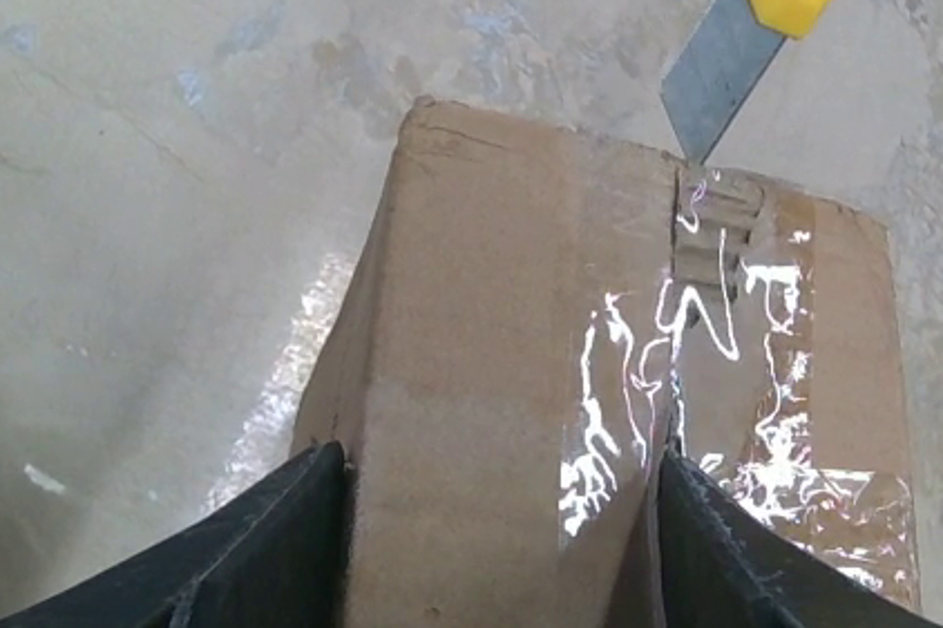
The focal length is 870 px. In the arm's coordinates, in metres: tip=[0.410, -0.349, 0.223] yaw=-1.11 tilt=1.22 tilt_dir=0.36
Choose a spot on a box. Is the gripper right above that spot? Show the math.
Box: pixel (568, 307)
Where the gripper would land: (498, 470)
Error right in the image ≈ 0.008 m
Error up in the image ≈ 0.026 m
Image right, in the arm's axes = (cos(yaw), sin(yaw)) = (cos(-1.11), sin(-1.11)) = (0.445, -0.896)
Image up, in the arm's axes = (-sin(yaw), cos(yaw)) = (0.896, 0.445)
Move = error right × image right + error up × image up = 0.008 × (0.445, -0.896) + 0.026 × (0.896, 0.445) = (0.027, 0.004) m
Goal = tip + move = (0.410, -0.349) + (0.027, 0.004) = (0.437, -0.345) m
Length of the move = √(0.027² + 0.004²) = 0.027 m
Lined up (within 0.02 m)? 0.027 ≥ 0.02, so no
